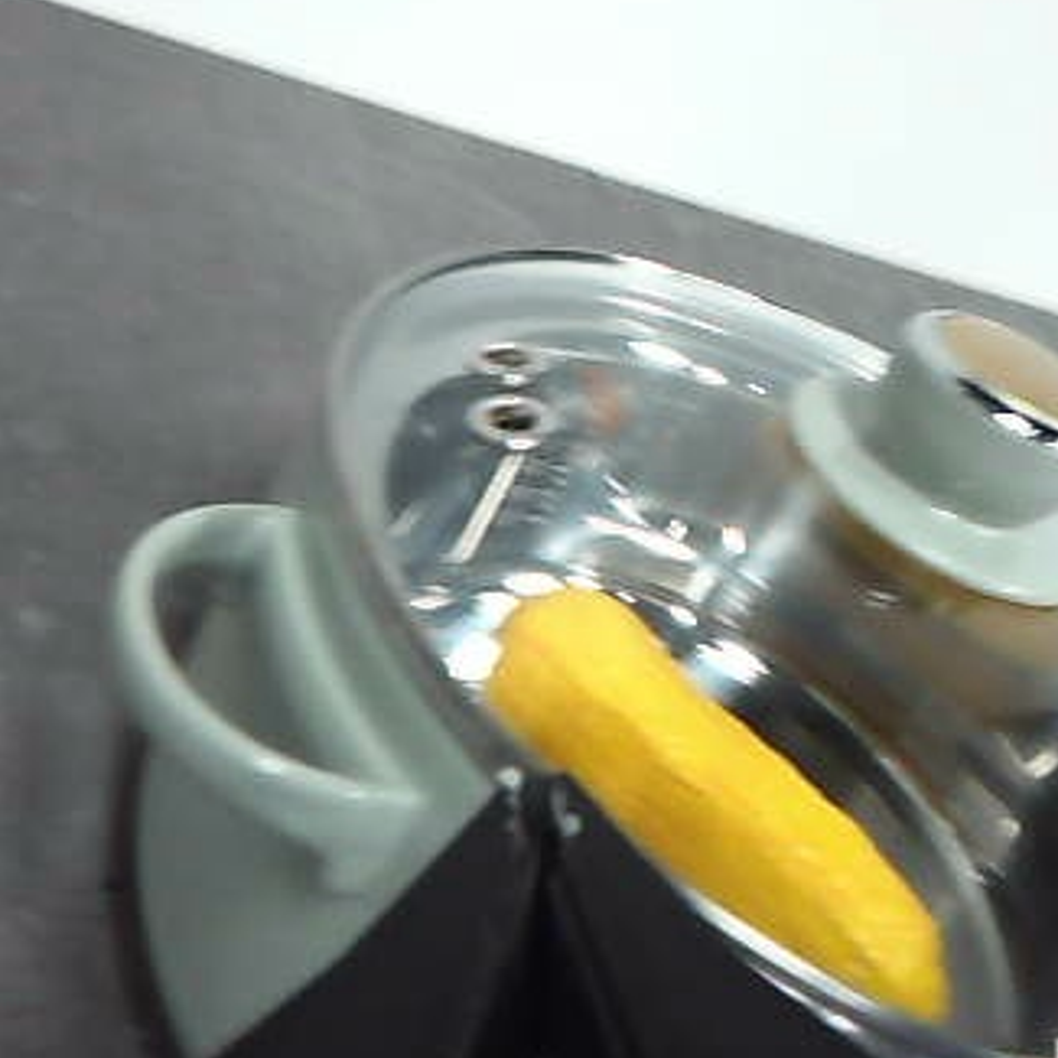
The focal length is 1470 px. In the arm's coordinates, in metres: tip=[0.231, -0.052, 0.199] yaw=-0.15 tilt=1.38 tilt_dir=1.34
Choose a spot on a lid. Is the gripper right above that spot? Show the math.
Lid: at (874, 688)
Going straight down, the gripper lands: below the image
Gap right in the image ~ 0.139 m
Gap up in the image ~ 0.207 m
Image right, in the arm's axes = (cos(yaw), sin(yaw)) = (cos(-0.15), sin(-0.15)) = (0.989, -0.149)
Image up, in the arm's axes = (-sin(yaw), cos(yaw)) = (0.149, 0.989)
Move = gap right * image right + gap up * image up = 0.139 * (0.989, -0.149) + 0.207 * (0.149, 0.989) = (0.168, 0.184) m
New position = tip + move = (0.231, -0.052) + (0.168, 0.184) = (0.399, 0.132) m
Length of the move = sqrt(0.168**2 + 0.184**2) = 0.249 m
Lined up (within 0.02 m)? 0.249 >= 0.02, so no
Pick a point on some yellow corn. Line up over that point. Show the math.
Yellow corn: at (711, 792)
Going straight down, the gripper lands: below the image
Gap right in the image ~ 0.085 m
Gap up in the image ~ 0.145 m
Image right, in the arm's axes = (cos(yaw), sin(yaw)) = (cos(-0.15), sin(-0.15)) = (0.989, -0.149)
Image up, in the arm's axes = (-sin(yaw), cos(yaw)) = (0.149, 0.989)
Move = gap right * image right + gap up * image up = 0.085 * (0.989, -0.149) + 0.145 * (0.149, 0.989) = (0.106, 0.131) m
New position = tip + move = (0.231, -0.052) + (0.106, 0.131) = (0.337, 0.079) m
Length of the move = sqrt(0.106**2 + 0.131**2) = 0.169 m
Already lined up (within 0.02 m)? 0.169 >= 0.02, so no
